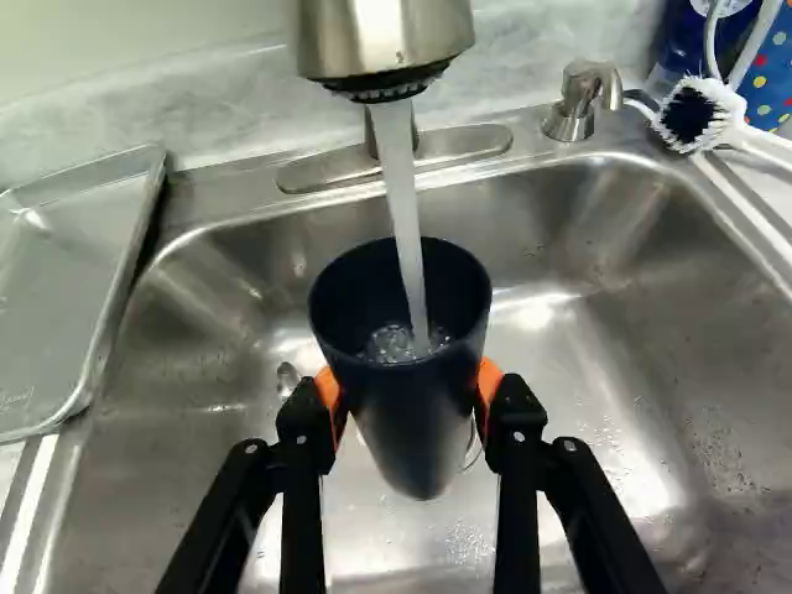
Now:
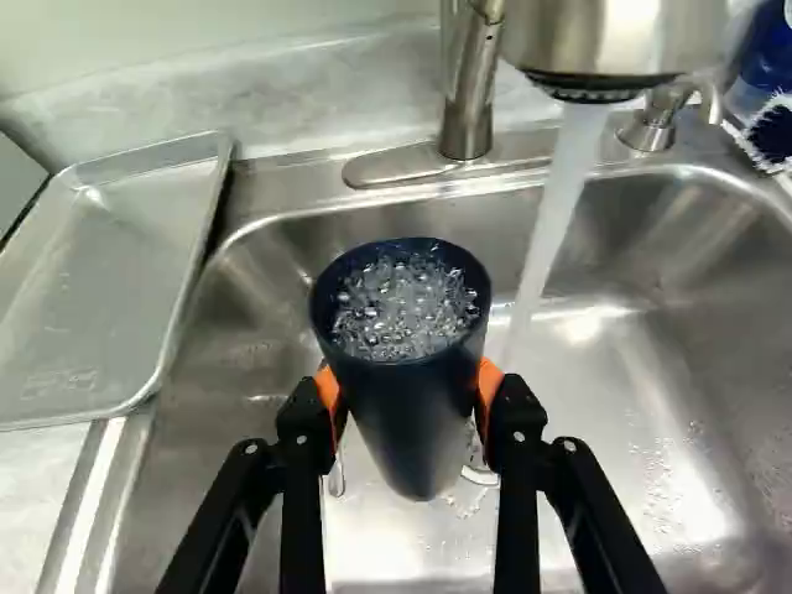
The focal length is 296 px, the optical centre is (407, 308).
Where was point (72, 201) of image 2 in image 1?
[12, 224]
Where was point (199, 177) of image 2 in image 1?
[133, 191]
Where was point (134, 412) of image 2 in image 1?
[62, 428]
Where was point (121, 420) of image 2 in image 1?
[54, 437]
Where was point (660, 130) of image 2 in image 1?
[578, 120]
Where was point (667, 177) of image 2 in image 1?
[587, 164]
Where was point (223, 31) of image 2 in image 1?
[146, 47]
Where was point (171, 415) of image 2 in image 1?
[105, 429]
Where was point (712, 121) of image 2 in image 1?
[613, 108]
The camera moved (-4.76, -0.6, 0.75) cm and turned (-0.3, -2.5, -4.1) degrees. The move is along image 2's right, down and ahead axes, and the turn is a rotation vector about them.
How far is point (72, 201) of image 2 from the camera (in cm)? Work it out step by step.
Same point in image 1: (12, 224)
Lens distortion: too large to triangulate
Estimated depth ≈ 34.4 cm
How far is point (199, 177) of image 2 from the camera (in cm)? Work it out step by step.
Same point in image 1: (133, 191)
Lens distortion: small
Corrected for the turn = (133, 191) rotated by (0.3, 2.5, 4.1) degrees = (164, 175)
Parallax in x = 164 - 199 = -35 px
Pixels from centre = 164 - 407 = -243 px
Depth = (focal length * move right - pixels from centre * move ahead) / parallax = (296 * (-4.76) - (-243) * 0.75) / (-35) = (-1408.96 - (-182.25)) / (-35) = -1226.71 / (-35) = 35.0 cm
